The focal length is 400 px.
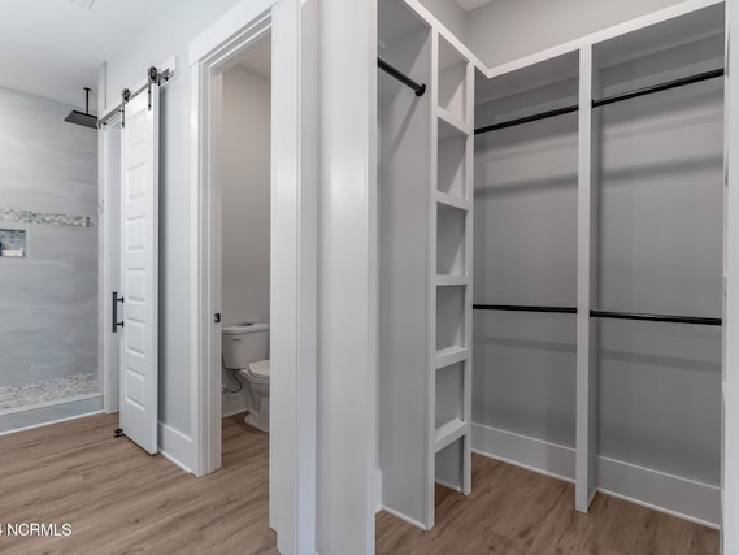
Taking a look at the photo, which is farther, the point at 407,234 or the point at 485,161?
the point at 485,161

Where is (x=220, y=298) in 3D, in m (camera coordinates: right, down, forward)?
(-0.83, 0.12, 2.23)

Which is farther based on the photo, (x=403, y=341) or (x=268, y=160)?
(x=268, y=160)

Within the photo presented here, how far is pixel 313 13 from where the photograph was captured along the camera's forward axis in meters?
1.48

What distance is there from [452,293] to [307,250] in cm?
81

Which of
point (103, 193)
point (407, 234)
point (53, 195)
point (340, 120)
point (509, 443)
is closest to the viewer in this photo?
point (340, 120)

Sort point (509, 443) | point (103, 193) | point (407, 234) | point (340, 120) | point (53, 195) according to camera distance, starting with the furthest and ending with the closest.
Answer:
point (53, 195) → point (103, 193) → point (509, 443) → point (407, 234) → point (340, 120)

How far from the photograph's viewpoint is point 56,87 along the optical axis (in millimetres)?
3571

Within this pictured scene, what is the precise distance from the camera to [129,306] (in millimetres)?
2647

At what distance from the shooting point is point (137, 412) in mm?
2563

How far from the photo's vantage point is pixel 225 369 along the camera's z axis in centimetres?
312

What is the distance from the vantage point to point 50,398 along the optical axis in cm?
340

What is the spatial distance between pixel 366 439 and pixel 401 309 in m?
0.59

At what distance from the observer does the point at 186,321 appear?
2.26 meters

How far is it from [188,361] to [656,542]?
2358 mm

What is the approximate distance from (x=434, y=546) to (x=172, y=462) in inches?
62.4

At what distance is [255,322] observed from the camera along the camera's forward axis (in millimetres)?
3324

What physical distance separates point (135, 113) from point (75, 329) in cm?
256

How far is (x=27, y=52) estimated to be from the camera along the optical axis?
9.78ft

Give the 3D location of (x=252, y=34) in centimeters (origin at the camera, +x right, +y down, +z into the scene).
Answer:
(-55, -115, 188)

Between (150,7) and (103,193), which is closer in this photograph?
(150,7)

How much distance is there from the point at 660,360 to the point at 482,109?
1.63m

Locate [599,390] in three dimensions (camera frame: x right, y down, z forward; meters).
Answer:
(1.16, 0.57, 2.00)
